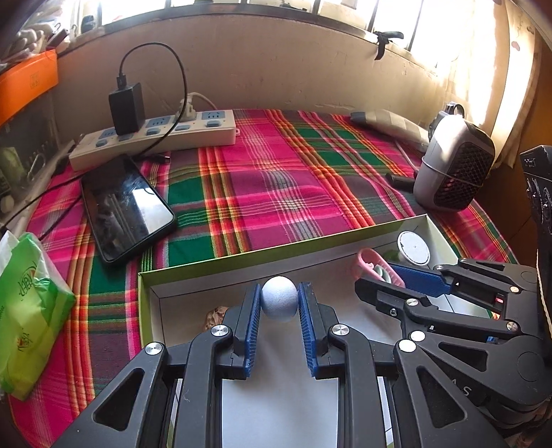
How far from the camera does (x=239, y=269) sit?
0.133 metres

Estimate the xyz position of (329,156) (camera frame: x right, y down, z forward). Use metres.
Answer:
(0.073, -0.094, 0.286)

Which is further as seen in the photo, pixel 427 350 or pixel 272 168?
pixel 272 168

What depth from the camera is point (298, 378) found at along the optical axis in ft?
0.354

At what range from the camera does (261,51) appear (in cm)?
31.3

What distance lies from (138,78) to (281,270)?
408mm

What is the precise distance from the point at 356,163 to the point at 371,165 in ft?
0.090

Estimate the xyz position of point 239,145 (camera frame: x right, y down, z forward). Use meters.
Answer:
(-0.048, -0.103, 0.274)

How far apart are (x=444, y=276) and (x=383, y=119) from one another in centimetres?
35.7

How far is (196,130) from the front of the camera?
244mm

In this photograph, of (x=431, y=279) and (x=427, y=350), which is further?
(x=431, y=279)

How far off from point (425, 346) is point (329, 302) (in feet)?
0.283

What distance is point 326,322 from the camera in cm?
8.4

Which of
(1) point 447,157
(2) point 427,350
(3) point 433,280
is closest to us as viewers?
(2) point 427,350

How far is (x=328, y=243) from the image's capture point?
0.478 ft

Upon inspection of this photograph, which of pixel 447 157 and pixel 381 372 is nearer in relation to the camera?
pixel 381 372

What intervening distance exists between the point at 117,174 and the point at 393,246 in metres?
0.298

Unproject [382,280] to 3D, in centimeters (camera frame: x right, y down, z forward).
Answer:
(6.8, 3.6, 12.5)

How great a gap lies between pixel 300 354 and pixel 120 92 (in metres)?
0.328

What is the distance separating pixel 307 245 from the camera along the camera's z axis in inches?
5.47

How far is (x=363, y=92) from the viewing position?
42.2cm

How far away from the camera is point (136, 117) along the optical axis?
219 mm

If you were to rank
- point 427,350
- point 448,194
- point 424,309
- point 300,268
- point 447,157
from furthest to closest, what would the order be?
point 448,194 > point 447,157 > point 300,268 > point 424,309 > point 427,350
